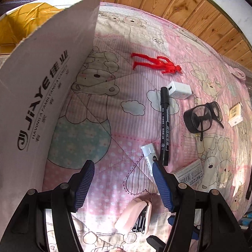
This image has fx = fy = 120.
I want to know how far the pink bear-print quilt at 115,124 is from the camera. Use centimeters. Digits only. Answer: 17.1
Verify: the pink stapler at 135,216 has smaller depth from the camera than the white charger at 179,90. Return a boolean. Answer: True
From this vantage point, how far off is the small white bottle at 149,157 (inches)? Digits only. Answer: 6.6
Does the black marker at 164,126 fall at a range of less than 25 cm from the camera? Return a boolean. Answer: True
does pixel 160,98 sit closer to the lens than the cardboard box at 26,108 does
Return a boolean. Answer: False
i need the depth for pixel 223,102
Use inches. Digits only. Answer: 11.0
